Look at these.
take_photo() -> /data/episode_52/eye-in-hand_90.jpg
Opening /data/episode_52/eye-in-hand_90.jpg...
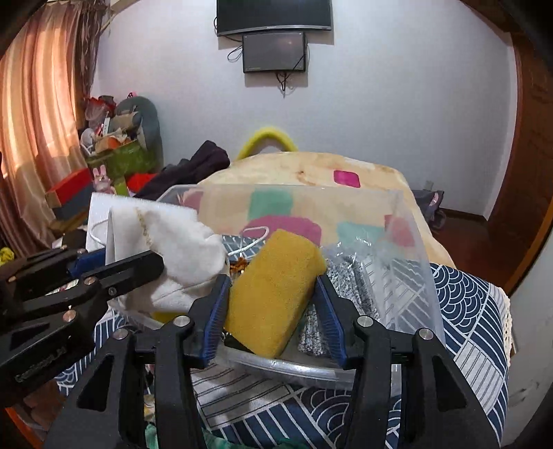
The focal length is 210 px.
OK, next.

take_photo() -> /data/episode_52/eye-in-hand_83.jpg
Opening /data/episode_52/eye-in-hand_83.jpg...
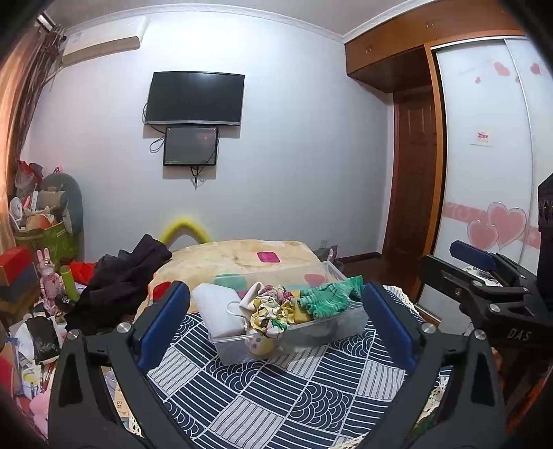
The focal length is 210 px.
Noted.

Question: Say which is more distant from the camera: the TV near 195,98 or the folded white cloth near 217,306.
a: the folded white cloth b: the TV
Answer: b: the TV

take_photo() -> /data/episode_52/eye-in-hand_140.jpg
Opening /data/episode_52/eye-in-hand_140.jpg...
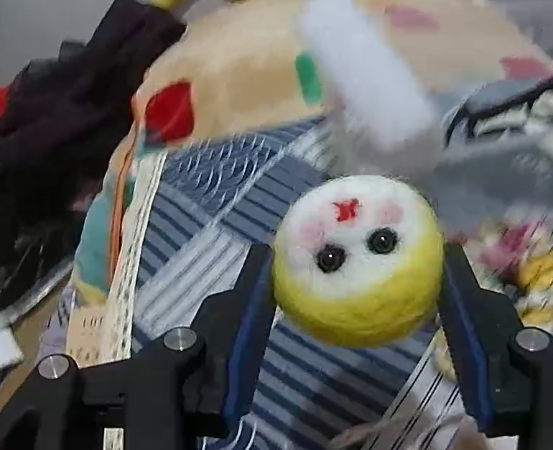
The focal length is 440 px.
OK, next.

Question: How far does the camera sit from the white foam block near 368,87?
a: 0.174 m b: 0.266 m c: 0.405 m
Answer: a: 0.174 m

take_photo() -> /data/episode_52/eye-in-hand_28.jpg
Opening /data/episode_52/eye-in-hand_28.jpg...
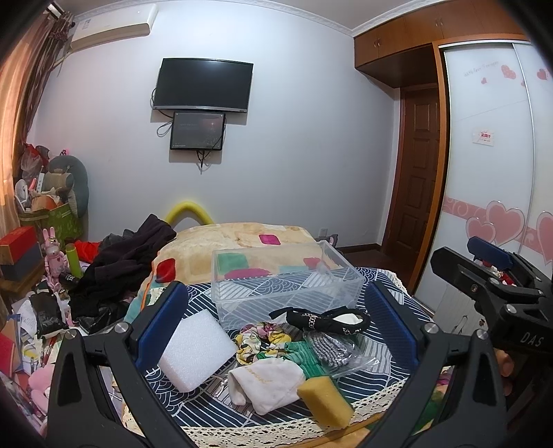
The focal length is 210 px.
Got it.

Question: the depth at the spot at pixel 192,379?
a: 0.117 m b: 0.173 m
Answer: b: 0.173 m

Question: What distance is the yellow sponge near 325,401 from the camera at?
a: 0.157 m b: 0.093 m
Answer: a: 0.157 m

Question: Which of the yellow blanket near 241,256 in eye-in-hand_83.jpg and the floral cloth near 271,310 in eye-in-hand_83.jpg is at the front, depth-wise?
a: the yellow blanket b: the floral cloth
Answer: b: the floral cloth

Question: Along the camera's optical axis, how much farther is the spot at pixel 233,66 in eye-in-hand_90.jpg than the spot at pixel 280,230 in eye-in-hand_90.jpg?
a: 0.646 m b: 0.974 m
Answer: b: 0.974 m

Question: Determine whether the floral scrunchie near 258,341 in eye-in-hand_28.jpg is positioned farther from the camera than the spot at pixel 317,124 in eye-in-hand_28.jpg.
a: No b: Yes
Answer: a: No

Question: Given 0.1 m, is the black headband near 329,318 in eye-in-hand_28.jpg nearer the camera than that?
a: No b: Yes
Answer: a: No

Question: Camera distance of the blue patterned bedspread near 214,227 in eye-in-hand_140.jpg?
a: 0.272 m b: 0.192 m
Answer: a: 0.272 m

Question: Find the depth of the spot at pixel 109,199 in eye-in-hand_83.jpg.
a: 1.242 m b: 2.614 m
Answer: a: 1.242 m

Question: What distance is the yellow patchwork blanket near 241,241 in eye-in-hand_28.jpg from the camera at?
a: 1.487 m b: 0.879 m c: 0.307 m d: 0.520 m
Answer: b: 0.879 m

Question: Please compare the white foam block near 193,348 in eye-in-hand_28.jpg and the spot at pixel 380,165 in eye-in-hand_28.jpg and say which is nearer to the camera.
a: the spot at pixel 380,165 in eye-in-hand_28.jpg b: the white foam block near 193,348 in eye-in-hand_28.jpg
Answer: b: the white foam block near 193,348 in eye-in-hand_28.jpg

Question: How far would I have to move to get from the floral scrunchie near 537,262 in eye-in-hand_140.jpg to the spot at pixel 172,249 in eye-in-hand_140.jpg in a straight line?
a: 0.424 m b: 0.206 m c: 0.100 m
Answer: b: 0.206 m

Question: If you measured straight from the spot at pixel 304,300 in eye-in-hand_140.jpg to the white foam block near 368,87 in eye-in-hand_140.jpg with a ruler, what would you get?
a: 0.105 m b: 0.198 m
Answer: a: 0.105 m

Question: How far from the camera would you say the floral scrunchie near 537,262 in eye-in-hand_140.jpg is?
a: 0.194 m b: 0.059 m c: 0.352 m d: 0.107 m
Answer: a: 0.194 m

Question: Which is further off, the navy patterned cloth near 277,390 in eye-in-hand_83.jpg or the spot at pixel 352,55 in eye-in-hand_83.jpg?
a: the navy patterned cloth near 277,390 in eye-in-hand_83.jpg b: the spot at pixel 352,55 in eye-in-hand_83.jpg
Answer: b: the spot at pixel 352,55 in eye-in-hand_83.jpg

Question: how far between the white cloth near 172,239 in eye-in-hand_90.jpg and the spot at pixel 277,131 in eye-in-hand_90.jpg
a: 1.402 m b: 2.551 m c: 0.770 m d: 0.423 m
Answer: a: 1.402 m

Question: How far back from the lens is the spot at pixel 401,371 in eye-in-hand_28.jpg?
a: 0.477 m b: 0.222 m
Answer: b: 0.222 m

